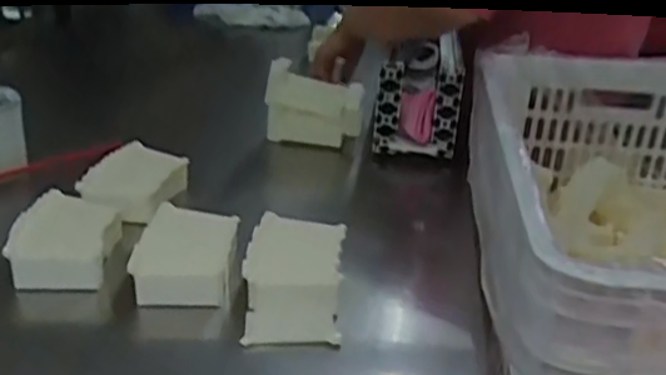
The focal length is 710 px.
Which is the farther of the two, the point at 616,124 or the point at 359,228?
the point at 359,228

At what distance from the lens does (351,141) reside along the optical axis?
0.932 metres

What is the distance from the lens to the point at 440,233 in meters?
0.884

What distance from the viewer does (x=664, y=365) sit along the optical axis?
1.448 ft

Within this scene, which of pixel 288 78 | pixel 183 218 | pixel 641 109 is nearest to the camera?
pixel 183 218

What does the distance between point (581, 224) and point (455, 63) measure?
35.3cm

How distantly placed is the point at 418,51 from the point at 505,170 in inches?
15.97

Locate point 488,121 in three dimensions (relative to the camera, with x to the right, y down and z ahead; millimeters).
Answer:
(176, -74, 798)

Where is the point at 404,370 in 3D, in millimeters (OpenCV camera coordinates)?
(142, 363, 1398)

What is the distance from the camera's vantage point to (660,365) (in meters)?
0.442

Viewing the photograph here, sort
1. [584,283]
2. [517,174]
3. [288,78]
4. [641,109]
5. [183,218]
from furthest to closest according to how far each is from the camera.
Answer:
[288,78] → [641,109] → [183,218] → [517,174] → [584,283]

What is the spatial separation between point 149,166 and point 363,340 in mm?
728

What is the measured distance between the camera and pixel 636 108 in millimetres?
844

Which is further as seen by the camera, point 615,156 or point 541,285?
point 615,156

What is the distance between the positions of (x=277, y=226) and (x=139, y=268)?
0.126 metres

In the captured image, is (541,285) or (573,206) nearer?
(541,285)

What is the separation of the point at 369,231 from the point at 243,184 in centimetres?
18.4

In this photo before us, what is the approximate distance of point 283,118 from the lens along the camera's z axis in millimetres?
931

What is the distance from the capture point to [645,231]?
790mm

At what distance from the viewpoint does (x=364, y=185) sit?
0.917m

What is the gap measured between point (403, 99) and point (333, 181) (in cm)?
14.9

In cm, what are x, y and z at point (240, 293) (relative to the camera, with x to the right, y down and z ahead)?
(-7.6, 8.7, 58.4)

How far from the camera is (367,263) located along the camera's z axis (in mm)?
941
